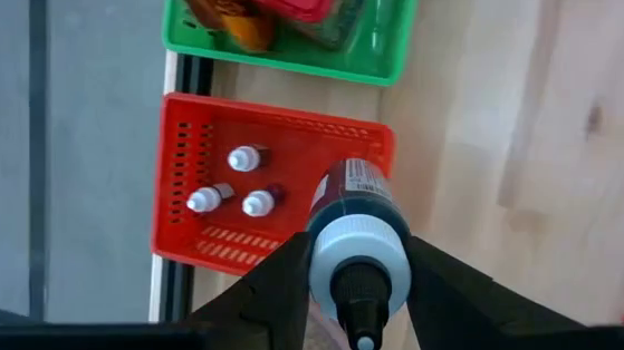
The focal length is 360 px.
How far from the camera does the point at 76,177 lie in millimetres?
1331

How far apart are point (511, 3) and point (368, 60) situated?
0.330ft

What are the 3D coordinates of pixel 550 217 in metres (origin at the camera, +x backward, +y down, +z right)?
(-0.247, 0.030, 0.169)

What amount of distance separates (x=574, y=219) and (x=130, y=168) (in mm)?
1313

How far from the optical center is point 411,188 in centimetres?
26.7

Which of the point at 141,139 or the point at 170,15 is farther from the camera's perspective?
the point at 141,139

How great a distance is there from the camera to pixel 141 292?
1.32m

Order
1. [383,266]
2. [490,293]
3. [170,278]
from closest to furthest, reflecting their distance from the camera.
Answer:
1. [490,293]
2. [383,266]
3. [170,278]

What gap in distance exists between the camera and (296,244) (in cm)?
9.8

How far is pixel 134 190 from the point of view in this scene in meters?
1.28

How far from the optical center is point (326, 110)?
0.28m

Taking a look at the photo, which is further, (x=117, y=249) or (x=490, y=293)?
(x=117, y=249)

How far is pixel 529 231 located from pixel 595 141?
7.4 centimetres

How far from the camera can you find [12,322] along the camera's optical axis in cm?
147.8

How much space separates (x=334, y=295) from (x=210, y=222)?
233mm

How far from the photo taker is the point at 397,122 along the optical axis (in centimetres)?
26.4

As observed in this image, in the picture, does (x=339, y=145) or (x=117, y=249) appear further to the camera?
(x=117, y=249)

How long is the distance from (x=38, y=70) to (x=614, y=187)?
1641 mm

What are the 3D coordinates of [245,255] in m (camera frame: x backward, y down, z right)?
(-0.260, 0.058, -0.048)

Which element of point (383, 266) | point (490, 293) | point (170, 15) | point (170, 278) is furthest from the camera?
point (170, 278)

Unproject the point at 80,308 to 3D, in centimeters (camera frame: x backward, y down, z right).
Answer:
(-139.3, 51.4, -89.0)

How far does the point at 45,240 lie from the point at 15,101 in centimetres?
52.3

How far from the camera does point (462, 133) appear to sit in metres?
0.26
